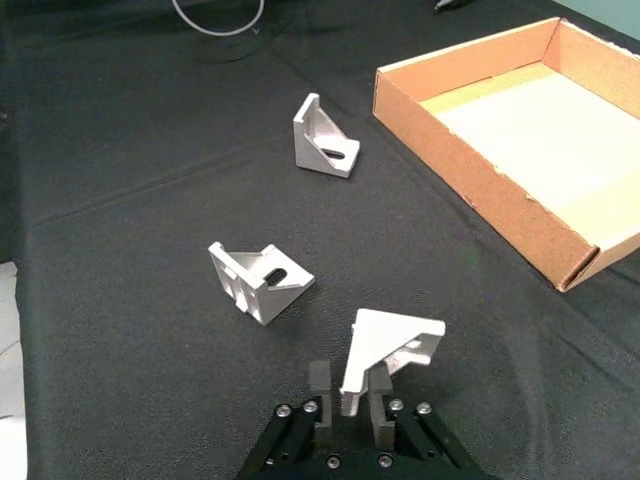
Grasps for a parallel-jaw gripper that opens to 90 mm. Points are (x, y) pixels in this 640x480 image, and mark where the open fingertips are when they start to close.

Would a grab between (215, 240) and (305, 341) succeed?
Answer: Yes

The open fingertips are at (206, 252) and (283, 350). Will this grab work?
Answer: Yes

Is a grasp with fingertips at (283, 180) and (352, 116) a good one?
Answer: Yes

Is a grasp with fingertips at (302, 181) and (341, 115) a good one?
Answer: Yes

